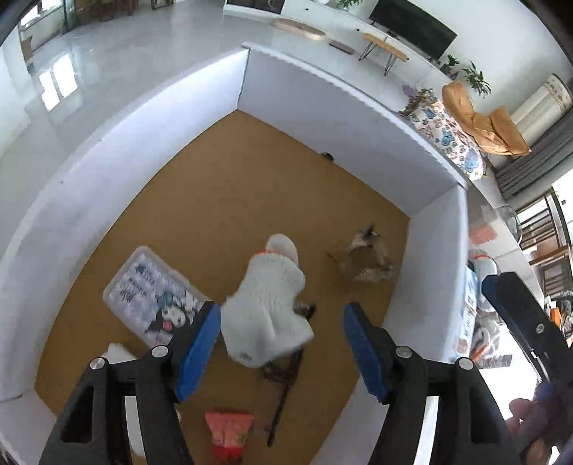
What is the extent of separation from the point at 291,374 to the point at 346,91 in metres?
0.275

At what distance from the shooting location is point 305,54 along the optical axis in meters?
1.540

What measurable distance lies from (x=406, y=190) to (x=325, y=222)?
11.3 centimetres

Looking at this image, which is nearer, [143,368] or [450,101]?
[143,368]

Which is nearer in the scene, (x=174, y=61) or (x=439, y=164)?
(x=439, y=164)

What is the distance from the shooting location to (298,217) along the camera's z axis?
0.238 meters

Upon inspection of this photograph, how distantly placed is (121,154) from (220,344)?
184mm

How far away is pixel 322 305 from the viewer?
20.9 centimetres

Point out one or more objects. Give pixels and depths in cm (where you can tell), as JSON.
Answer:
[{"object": "metal clip", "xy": [366, 258], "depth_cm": 17.9}, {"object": "white knit glove", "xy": [270, 305], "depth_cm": 14.8}, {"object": "red packet", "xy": [229, 432], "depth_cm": 13.4}, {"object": "clear cartoon-printed pack", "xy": [154, 297]}, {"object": "brown floor", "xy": [218, 196], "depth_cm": 22.3}]

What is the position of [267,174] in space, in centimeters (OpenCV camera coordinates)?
(-2.1, -6.4, 24.9)

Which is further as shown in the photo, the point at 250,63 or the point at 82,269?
the point at 250,63

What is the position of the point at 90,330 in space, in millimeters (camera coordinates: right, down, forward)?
(-177, 85, 137)

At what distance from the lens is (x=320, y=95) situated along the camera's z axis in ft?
0.699

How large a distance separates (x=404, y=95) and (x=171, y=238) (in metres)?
2.378

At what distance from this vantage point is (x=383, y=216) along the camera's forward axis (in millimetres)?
271

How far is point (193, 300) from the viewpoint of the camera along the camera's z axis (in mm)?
155

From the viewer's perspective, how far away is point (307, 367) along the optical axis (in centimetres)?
18.2

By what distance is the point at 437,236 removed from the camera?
0.665ft
